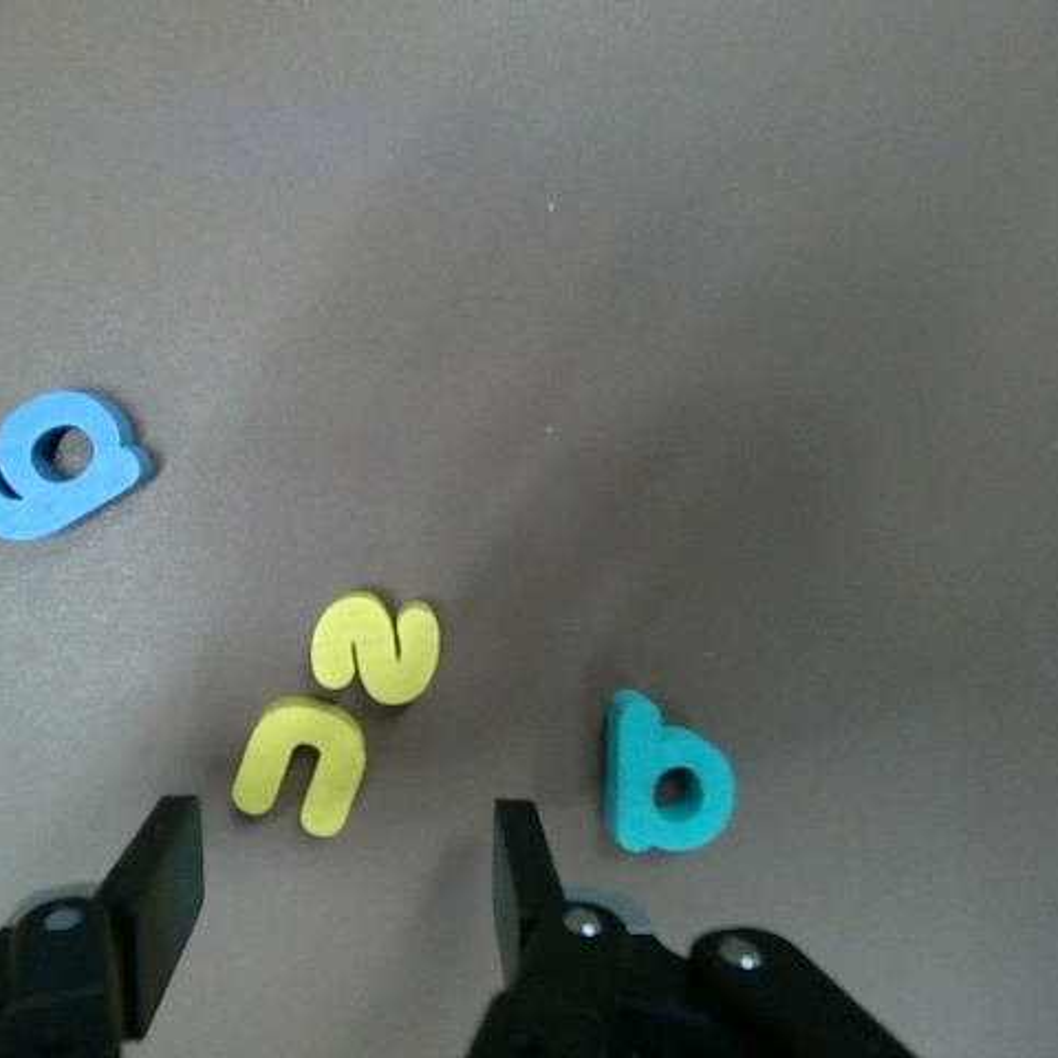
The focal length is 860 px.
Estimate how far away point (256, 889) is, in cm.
17.9
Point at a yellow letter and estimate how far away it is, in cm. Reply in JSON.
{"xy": [294, 721], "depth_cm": 16.8}
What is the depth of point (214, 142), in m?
0.166
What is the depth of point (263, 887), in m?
0.179
